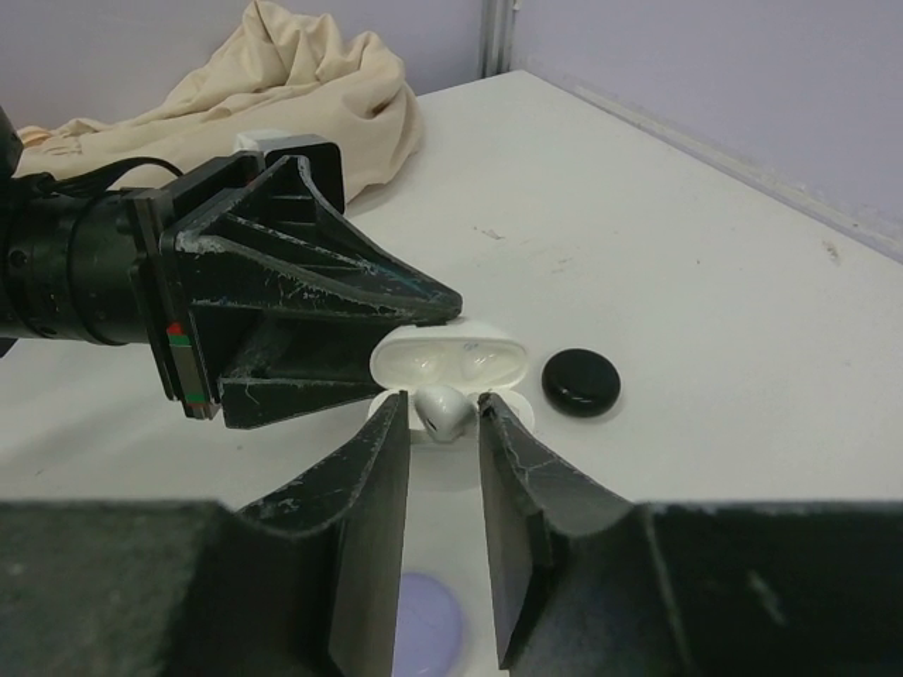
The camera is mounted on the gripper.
[request] Should the photographer's focus distance for the lilac disc located at (431, 619) be set farther or nearer compared with that for the white earbud located at (443, 408)?
[reply] farther
[request] If the arm must grab whichever item is horizontally nearer the left edge of the image, which does it take, the white earbud located at (443, 408) or the black disc located at (582, 384)?
[reply] the white earbud
[request] Reading the picture upward from its lower edge, which comes last, the black disc located at (582, 384) or the lilac disc located at (431, 619)?
[reply] the black disc
[request] Suppose one were moved onto the camera's line of sight to the other, both keeping their distances. Which of the white earbud located at (443, 408) or the black disc located at (582, 384) would be blocked?
[reply] the black disc
[request] To push the white earbud located at (443, 408) toward the black disc located at (582, 384), should I put my hand on the right or left side of the white earbud located at (443, 408), as seen from the camera?
[reply] left
